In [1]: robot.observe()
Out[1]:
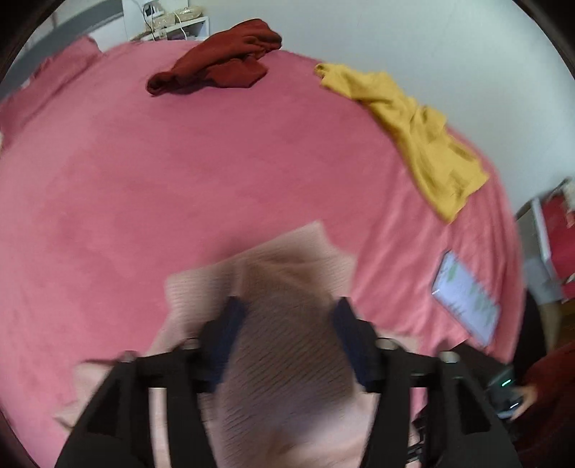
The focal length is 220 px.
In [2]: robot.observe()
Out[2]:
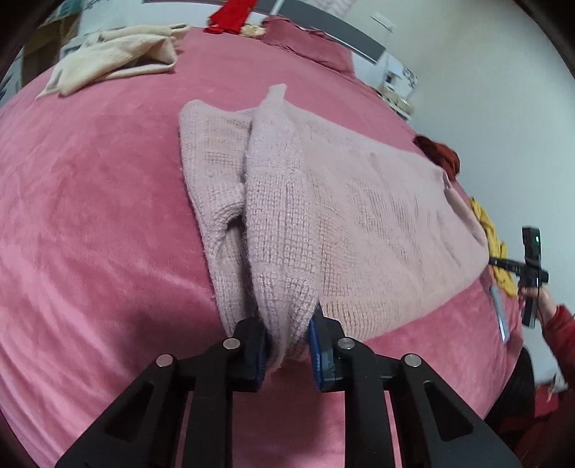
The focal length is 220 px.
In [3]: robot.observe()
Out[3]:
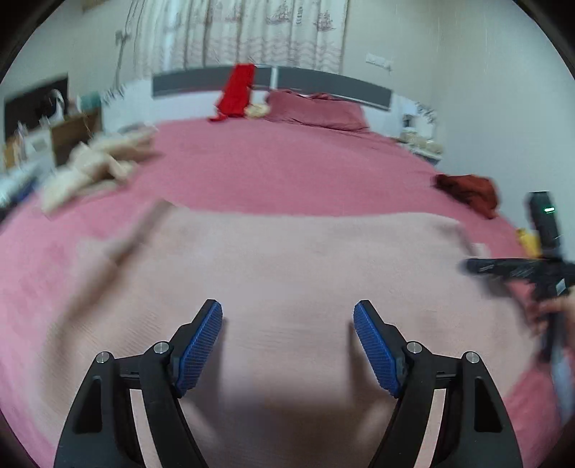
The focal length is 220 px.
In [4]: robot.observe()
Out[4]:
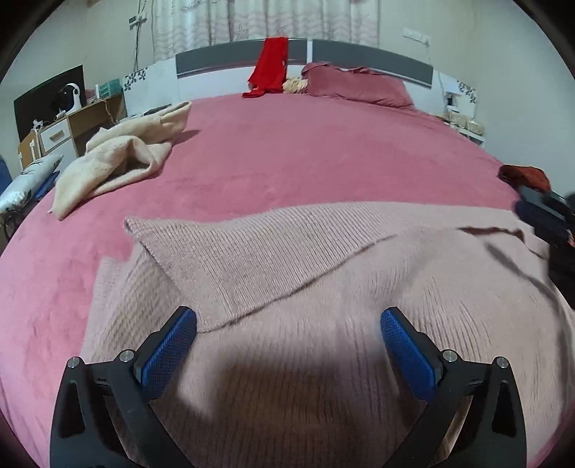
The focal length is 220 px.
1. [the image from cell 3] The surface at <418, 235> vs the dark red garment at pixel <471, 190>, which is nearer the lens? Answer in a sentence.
For the surface at <418, 235> versus the dark red garment at pixel <471, 190>, closer to the camera is the surface at <418, 235>.
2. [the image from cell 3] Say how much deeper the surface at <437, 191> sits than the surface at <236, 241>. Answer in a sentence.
The offset in depth of the surface at <437, 191> relative to the surface at <236, 241> is 30.3 cm.
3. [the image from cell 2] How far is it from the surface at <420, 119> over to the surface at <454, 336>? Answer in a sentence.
The distance of the surface at <420, 119> from the surface at <454, 336> is about 209.3 cm.
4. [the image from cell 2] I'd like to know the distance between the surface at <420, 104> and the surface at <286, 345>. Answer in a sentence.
A string stretched from the surface at <420, 104> to the surface at <286, 345> would measure 229.1 cm.
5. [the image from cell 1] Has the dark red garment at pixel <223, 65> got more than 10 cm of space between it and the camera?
yes
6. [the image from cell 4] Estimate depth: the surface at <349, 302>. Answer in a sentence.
The range from the camera to the surface at <349, 302> is 12.9 cm.
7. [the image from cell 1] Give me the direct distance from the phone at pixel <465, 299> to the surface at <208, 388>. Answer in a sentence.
The distance of the phone at pixel <465, 299> from the surface at <208, 388> is about 32.0 cm.
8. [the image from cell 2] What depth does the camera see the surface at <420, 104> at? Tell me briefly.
The camera depth at the surface at <420, 104> is 148.7 cm.
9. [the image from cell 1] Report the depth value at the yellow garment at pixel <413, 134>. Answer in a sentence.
The yellow garment at pixel <413, 134> lies at roughly 31.4 cm from the camera.
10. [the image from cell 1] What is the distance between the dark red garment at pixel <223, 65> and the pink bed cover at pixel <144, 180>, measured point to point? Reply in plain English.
Straight-line distance, the dark red garment at pixel <223, 65> to the pink bed cover at pixel <144, 180>: 25.2 cm.
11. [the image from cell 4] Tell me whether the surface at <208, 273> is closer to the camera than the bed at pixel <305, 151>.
yes
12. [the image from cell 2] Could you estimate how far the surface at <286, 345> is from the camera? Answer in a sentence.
Looking through the camera, the surface at <286, 345> is about 9.4 cm away.
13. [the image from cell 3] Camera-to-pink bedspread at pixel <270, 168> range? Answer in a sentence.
The camera sees the pink bedspread at pixel <270, 168> at a depth of 45.1 cm.
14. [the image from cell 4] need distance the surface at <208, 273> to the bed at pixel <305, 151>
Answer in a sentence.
The estimated distance from the bed at pixel <305, 151> to the surface at <208, 273> is 27.3 cm.
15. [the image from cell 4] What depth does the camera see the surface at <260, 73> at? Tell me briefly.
The surface at <260, 73> sits 107.8 cm from the camera.
